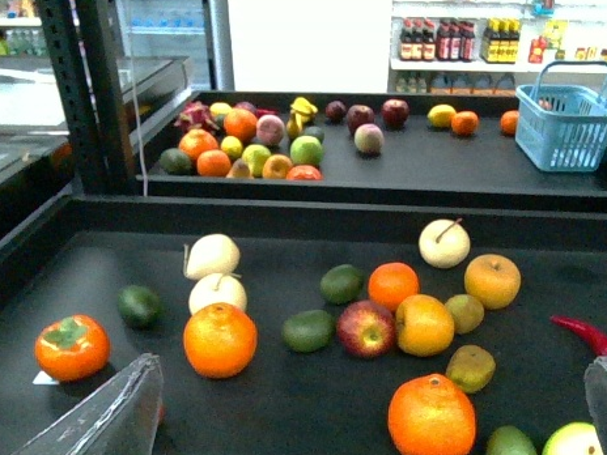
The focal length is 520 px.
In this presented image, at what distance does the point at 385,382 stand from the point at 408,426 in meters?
0.123

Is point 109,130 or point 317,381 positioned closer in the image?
point 317,381

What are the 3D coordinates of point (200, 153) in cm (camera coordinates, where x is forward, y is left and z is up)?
(133.2, 25.6, 18.4)

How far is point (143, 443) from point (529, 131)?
147.5 cm

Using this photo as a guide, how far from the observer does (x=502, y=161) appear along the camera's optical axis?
54.43 inches

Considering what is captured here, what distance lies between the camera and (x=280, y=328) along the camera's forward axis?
770mm

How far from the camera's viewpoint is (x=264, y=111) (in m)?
1.720

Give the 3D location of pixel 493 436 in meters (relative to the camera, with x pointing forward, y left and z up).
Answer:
(0.556, -0.212, -0.232)

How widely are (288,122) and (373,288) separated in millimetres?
957

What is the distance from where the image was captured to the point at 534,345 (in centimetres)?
72.5

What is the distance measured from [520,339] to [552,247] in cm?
29.9

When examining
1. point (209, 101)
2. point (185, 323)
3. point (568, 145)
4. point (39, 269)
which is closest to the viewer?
point (185, 323)

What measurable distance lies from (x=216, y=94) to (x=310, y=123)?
34.2 centimetres

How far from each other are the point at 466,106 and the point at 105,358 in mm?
1442

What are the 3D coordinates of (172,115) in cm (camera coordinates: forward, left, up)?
(160.2, 39.3, 33.4)

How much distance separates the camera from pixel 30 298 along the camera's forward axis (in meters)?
0.855

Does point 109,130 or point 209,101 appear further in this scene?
point 209,101

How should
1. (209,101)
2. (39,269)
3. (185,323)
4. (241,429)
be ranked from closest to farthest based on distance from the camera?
(241,429)
(185,323)
(39,269)
(209,101)

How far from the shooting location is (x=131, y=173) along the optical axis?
1.053 meters

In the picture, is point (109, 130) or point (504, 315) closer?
point (504, 315)

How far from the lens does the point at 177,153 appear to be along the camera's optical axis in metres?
1.300

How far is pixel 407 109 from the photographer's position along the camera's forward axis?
5.426 ft

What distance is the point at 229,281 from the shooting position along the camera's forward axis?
77.4 cm
